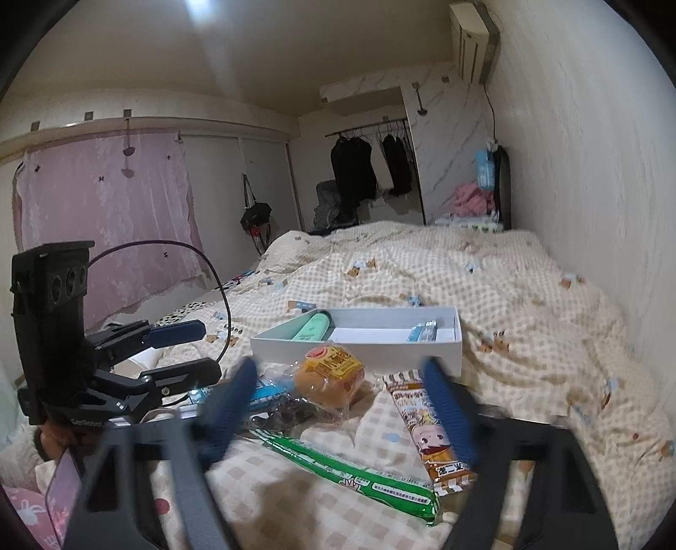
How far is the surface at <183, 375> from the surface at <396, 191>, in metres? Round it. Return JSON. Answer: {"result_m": 2.5}
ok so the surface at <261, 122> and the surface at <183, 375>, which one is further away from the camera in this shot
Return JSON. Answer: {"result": "surface at <261, 122>"}
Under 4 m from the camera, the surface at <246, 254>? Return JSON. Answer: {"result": true}
